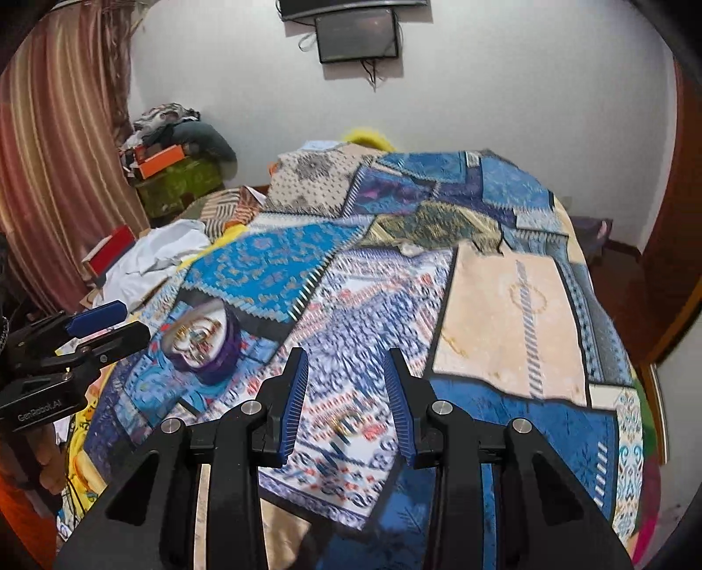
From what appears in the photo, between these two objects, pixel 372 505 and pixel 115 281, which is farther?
pixel 115 281

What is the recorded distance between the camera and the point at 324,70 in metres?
1.073

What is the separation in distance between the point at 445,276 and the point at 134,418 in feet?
1.289

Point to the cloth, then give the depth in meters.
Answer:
(504, 307), 0.263 meters

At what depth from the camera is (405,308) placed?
249 millimetres

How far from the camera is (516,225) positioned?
471 mm

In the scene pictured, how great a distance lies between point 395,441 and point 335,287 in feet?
0.704

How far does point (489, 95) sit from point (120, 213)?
7.431ft

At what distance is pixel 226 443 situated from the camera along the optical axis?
61 mm

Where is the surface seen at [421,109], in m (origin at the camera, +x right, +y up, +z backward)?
(0.405, 0.919, -1.116)

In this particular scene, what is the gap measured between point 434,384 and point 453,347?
44mm

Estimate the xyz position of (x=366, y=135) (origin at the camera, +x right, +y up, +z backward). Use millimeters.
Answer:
(128, 827, -1280)

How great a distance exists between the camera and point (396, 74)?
39.82 inches

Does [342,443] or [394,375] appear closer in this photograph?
[394,375]

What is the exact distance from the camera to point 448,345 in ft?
0.719

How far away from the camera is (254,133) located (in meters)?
1.416

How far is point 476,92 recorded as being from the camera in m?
0.953
